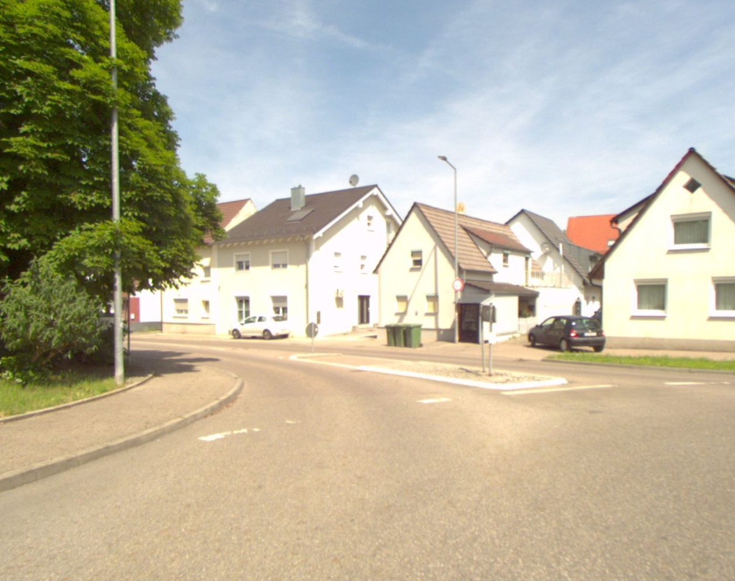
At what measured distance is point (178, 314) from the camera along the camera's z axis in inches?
1537

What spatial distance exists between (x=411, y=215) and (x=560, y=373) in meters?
14.7

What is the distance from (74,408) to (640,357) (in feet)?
54.5

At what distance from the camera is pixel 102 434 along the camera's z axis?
674cm

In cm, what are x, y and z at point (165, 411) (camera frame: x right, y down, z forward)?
(-324, 194, 843)

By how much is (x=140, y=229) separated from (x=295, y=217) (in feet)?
78.6

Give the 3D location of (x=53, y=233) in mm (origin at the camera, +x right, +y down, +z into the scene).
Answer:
(-6128, -1103, 10407)

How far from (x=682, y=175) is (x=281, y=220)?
23.2 metres

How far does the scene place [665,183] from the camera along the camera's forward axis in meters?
20.9

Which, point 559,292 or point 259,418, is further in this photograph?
point 559,292

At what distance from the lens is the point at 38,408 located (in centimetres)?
787

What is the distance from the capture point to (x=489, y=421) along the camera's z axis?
8451 millimetres

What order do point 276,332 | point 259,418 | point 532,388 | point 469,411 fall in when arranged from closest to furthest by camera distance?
point 259,418, point 469,411, point 532,388, point 276,332

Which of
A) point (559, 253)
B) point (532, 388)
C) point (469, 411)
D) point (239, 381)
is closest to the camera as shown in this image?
point (469, 411)

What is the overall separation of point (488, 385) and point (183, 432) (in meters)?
7.05

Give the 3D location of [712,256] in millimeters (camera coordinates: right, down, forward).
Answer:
(12713, -1216, 20036)

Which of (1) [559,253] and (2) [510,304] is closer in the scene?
(2) [510,304]

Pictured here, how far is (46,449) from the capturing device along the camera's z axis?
6065mm

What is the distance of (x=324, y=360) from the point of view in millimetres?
19245

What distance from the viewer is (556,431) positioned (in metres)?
7.76

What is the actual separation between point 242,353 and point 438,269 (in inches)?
422

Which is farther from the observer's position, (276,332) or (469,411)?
(276,332)

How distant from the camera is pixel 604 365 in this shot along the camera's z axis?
16.4 meters
